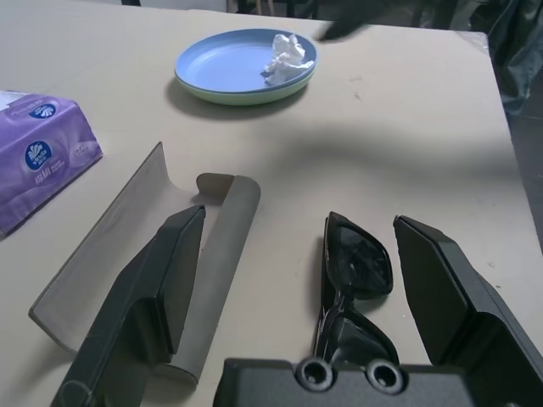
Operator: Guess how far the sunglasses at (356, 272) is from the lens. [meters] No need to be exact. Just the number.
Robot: 0.24
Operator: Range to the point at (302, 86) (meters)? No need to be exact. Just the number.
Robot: 0.43
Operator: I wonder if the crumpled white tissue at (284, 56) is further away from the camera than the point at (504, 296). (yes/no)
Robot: Yes
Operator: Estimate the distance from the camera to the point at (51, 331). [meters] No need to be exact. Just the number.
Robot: 0.19
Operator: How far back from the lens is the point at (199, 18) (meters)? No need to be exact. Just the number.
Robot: 0.68
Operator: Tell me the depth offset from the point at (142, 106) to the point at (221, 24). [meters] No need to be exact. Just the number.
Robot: 0.22
